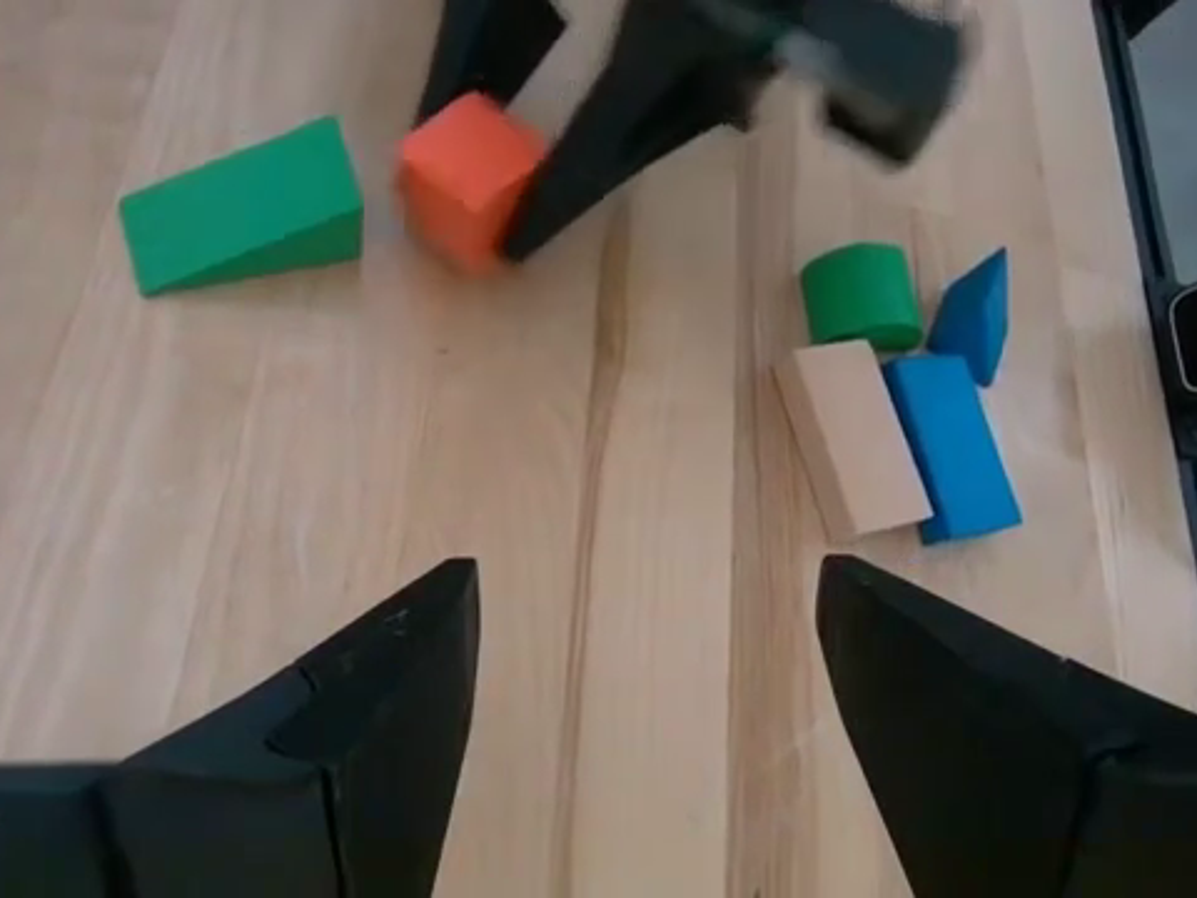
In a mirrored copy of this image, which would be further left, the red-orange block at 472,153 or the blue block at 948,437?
The blue block
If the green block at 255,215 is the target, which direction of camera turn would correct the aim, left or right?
Left
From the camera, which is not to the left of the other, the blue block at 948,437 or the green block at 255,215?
The blue block
